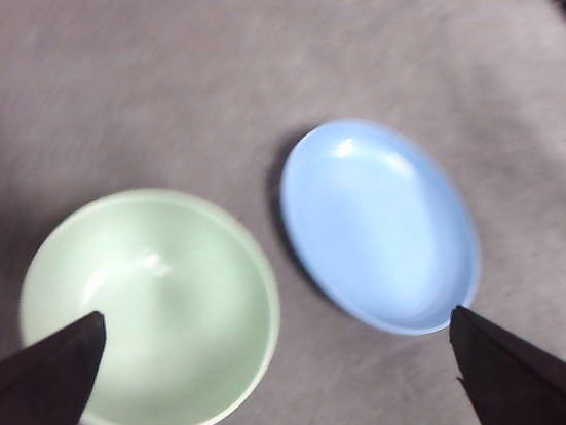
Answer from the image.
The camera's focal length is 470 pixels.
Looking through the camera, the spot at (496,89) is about 647 mm away.
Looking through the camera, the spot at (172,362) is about 295 mm away.
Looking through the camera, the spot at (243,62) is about 447 mm away.
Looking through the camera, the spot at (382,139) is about 461 mm away.
